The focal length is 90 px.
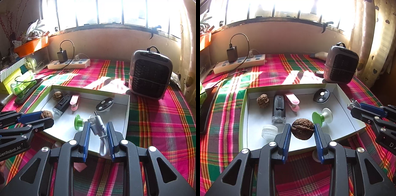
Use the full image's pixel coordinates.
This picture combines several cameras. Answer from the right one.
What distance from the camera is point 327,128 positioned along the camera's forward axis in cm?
18.3

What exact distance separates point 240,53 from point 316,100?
48.6 centimetres

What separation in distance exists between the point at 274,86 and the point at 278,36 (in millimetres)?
384

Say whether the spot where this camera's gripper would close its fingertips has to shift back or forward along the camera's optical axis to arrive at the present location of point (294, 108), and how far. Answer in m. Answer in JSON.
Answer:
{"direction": "forward", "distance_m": 0.071}

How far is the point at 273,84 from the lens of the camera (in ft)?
0.863

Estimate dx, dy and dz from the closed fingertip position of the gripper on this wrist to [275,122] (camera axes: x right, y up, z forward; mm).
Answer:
(-49, -5, 41)

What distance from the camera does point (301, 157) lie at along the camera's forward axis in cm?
13.5

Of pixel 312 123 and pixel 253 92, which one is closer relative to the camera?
pixel 312 123

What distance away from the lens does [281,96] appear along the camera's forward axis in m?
0.206

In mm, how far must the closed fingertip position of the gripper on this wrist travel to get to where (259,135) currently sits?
86

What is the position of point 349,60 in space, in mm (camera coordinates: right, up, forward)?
(164, 124, 247)

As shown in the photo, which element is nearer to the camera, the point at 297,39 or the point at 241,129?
the point at 241,129

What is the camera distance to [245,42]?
383mm

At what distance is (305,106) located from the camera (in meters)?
0.218

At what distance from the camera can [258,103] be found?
7.13 inches

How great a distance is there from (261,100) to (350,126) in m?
0.212

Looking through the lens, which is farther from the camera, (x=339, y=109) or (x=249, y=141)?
(x=339, y=109)

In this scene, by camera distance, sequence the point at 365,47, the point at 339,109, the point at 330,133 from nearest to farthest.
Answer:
the point at 330,133 → the point at 339,109 → the point at 365,47

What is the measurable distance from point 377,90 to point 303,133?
1.094 metres

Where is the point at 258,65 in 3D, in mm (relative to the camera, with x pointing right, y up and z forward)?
(-164, 133, 343)

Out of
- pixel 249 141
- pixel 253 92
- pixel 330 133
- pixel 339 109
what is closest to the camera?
pixel 249 141

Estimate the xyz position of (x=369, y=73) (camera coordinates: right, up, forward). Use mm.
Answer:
(691, 248, 689)

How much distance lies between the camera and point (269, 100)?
215 mm

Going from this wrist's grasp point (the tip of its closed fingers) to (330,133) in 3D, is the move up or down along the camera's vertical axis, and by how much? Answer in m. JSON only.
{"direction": "down", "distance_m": 0.033}

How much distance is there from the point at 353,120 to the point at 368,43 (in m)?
0.429

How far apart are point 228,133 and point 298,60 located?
0.406 m

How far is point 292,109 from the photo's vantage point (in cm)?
19.8
